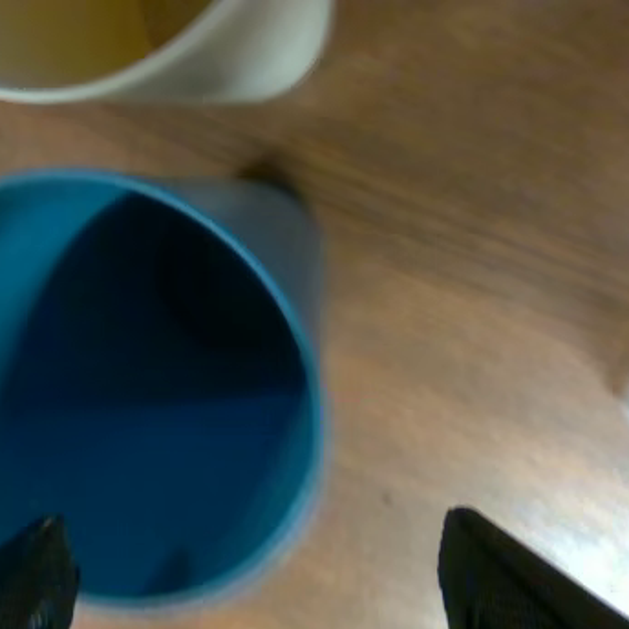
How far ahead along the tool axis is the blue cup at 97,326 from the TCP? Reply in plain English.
The along-axis distance from the fingertips to the blue cup at 97,326 works out to 0.118 meters.

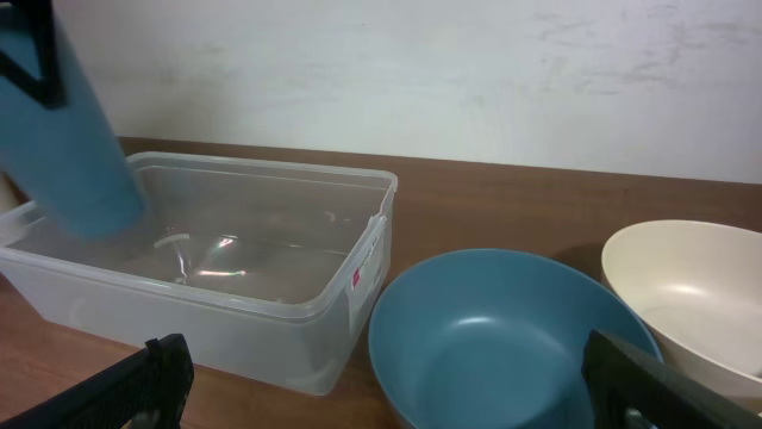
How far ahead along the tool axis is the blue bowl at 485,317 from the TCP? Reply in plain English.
The along-axis distance from the fingertips to the blue bowl at 485,317 works out to 0.178 meters.

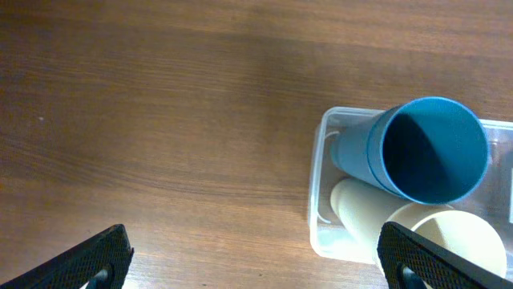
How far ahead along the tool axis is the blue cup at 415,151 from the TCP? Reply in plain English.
The along-axis distance from the fingertips to the blue cup at 415,151 works out to 0.192 meters.

